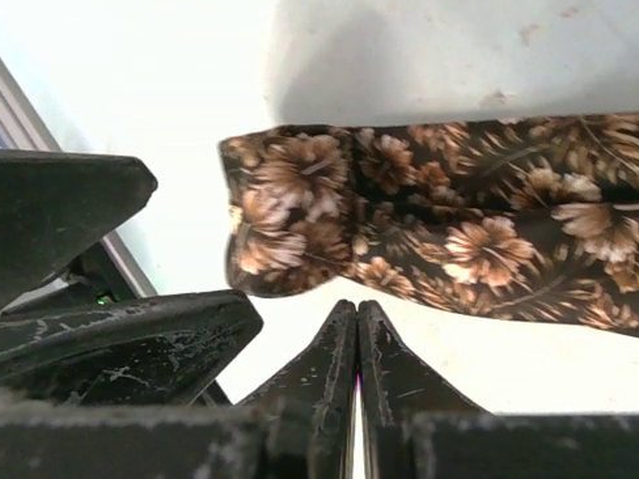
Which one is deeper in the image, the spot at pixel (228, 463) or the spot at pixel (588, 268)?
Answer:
spot at pixel (588, 268)
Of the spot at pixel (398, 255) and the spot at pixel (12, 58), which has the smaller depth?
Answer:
spot at pixel (398, 255)
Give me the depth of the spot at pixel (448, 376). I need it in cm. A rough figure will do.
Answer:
20
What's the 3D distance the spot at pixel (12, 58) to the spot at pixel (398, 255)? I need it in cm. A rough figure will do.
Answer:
35
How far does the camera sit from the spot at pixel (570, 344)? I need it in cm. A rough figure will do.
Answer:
16
